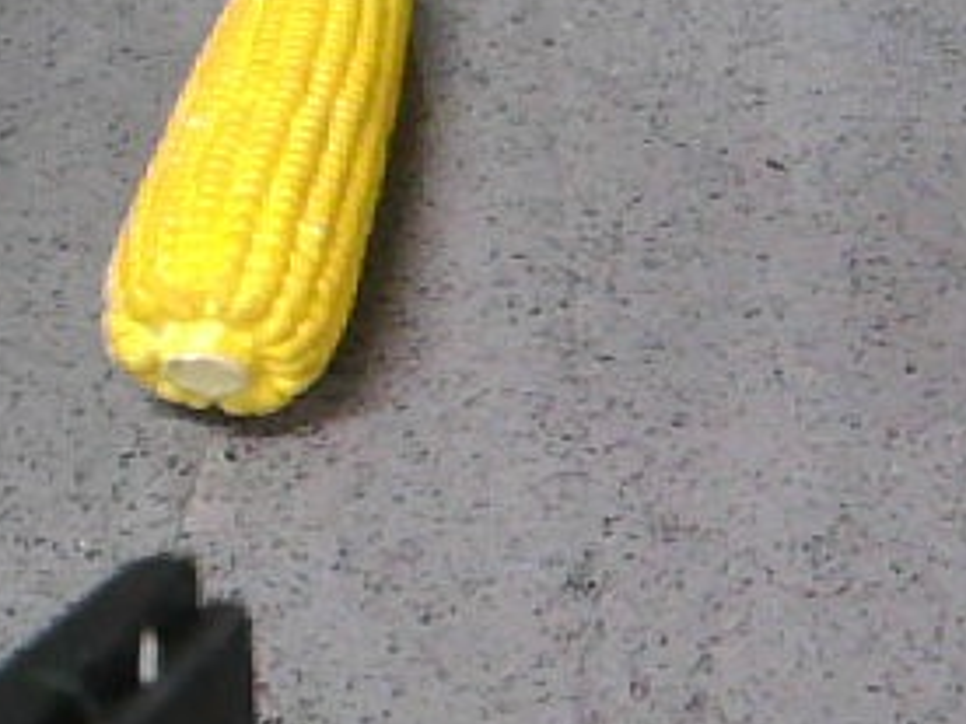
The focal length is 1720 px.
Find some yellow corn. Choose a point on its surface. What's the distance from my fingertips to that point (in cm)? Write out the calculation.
Where the fingertips would meet: at (761, 665), depth ≈ 11.7 cm
Yellow corn: at (232, 271), depth ≈ 35.5 cm
Forward = object depth - fingertip depth = 35.5 - 11.7 = 23.8 cm
Right of the fingertips ≈ -10.3 cm
Down from the fingertips ≈ -1.6 cm
Total distance = √(forward² + right² + down²) = √(23.8² + (-10.3)² + (-1.6)²) = 26.0 cm
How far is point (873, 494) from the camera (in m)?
0.37
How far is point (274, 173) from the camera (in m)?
0.38
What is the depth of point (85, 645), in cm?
9.8
